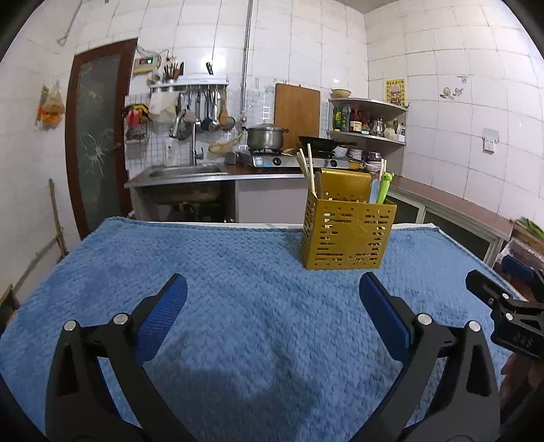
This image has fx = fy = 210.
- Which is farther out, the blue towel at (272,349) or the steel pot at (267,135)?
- The steel pot
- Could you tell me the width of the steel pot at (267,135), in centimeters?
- 23.2cm
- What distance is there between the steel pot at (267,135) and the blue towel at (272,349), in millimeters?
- 1247mm
